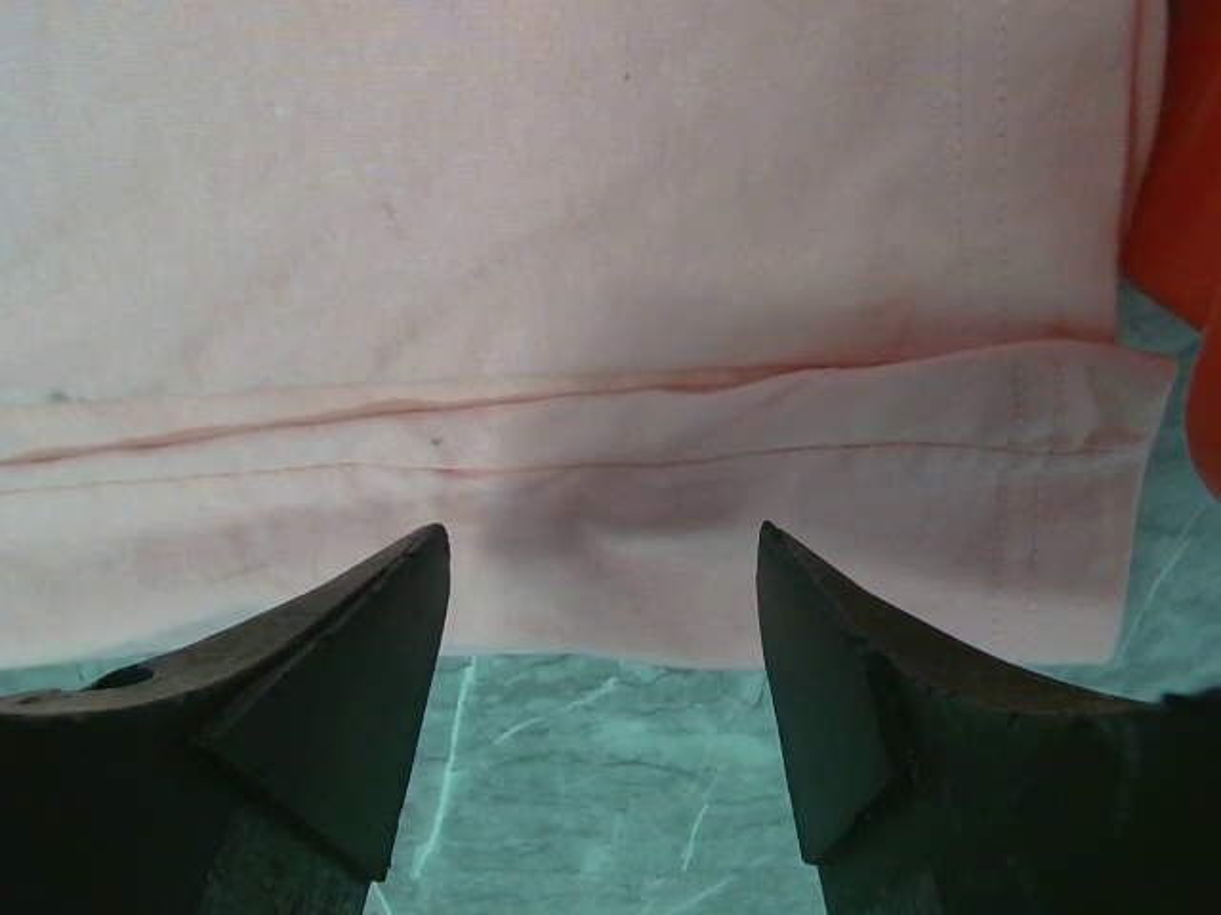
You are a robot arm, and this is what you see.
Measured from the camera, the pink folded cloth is 16 cm away.
